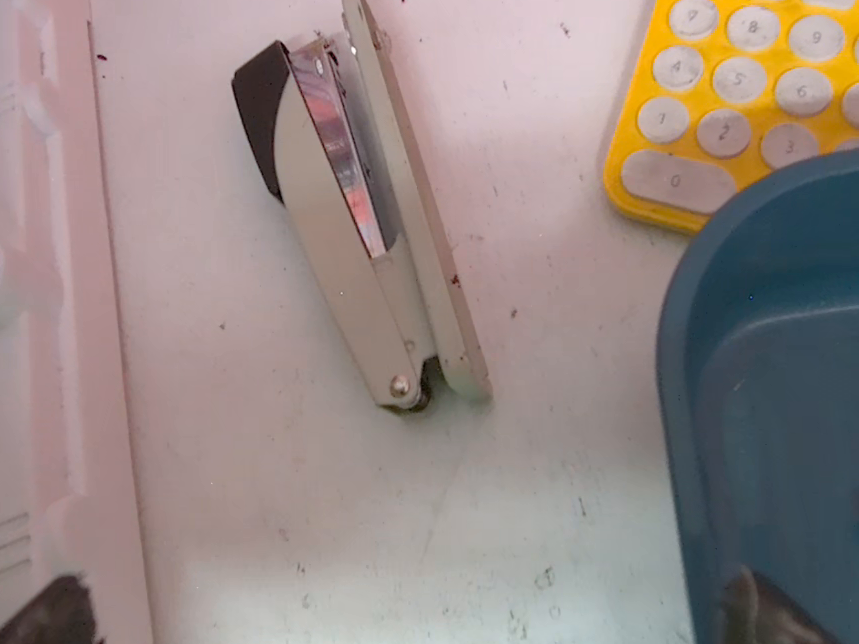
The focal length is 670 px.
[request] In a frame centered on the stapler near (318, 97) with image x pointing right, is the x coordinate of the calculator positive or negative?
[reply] Positive.
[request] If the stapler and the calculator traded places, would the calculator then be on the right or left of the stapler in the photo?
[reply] Left.
